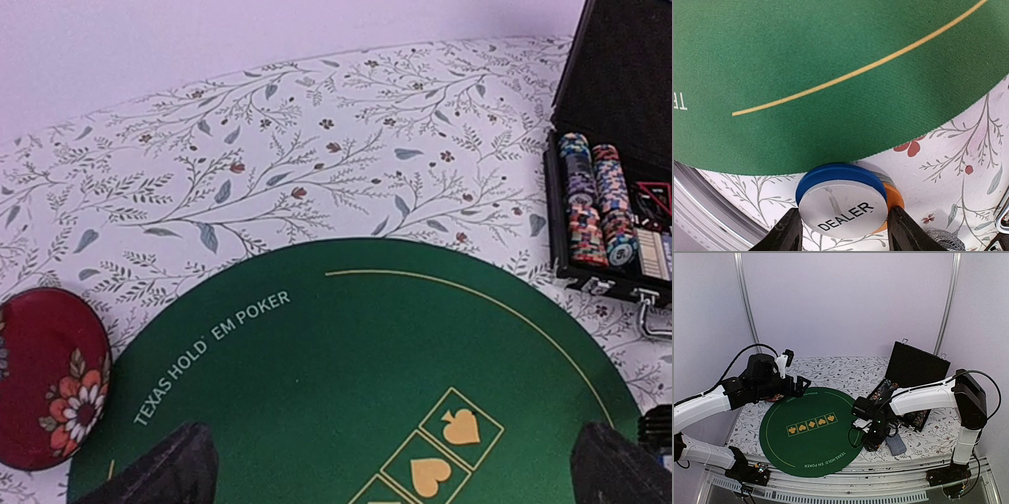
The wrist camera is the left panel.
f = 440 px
The dark red disc near <44, 377> is located 13.3 inches from the end effector's fingertips.
